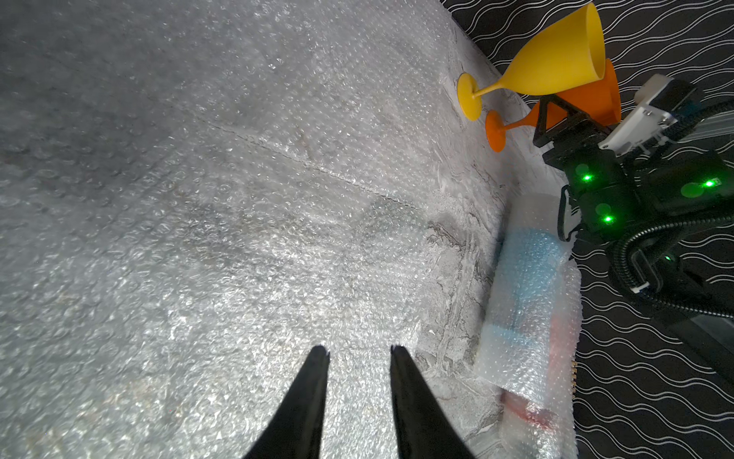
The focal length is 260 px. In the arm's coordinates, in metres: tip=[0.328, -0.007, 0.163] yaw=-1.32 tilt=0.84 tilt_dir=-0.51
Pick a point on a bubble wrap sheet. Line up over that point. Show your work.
Bubble wrap sheet: at (256, 190)
Spot straight below the gripper: (252, 300)
Gap right in the image ~ 0.000 m
Gap up in the image ~ 0.088 m
Image right, in the arm's axes = (cos(yaw), sin(yaw)) = (cos(-1.32), sin(-1.32)) = (0.248, -0.969)
Image up, in the arm's axes = (-sin(yaw), cos(yaw)) = (0.969, 0.248)
Move = gap right * image right + gap up * image up = 0.000 * (0.248, -0.969) + 0.088 * (0.969, 0.248) = (0.085, 0.022) m
Target = tip + move = (0.328, -0.007) + (0.085, 0.022) = (0.413, 0.015) m
Distance to move = sqrt(0.085**2 + 0.022**2) = 0.088 m
Lined up before moving (within 0.02 m)? 0.088 >= 0.02, so no
